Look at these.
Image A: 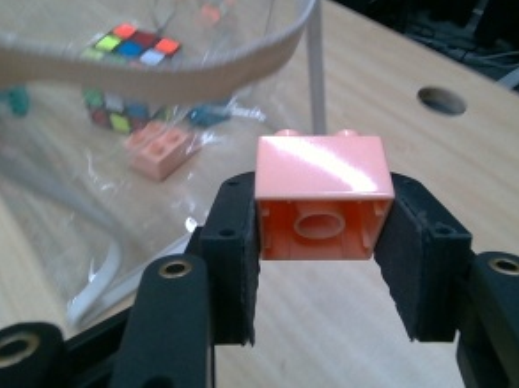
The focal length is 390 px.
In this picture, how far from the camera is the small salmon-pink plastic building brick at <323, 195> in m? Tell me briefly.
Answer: The small salmon-pink plastic building brick at <323, 195> sits about 0.085 m away.
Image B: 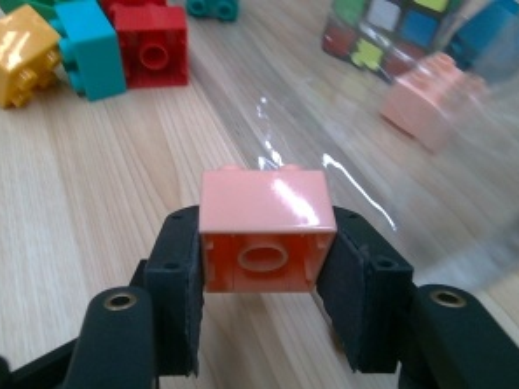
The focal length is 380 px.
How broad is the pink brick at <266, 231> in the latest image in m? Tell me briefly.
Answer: 0.030 m wide.
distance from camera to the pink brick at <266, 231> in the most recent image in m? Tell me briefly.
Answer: I'd say 0.083 m.
